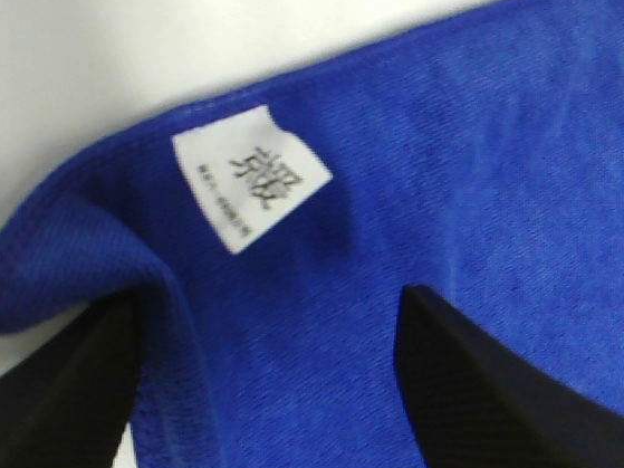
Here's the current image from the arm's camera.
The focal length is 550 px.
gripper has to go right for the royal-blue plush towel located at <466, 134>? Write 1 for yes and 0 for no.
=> 1
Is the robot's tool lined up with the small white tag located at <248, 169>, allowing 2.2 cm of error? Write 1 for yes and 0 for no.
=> 0
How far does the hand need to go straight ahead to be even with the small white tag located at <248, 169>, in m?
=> Along where the gripper points, the separation between its tips and the small white tag located at <248, 169> is 0.011 m.
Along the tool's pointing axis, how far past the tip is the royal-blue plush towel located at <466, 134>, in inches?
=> In the gripper's forward direction, the gap from the tips to the royal-blue plush towel located at <466, 134> measures 1.9 in.
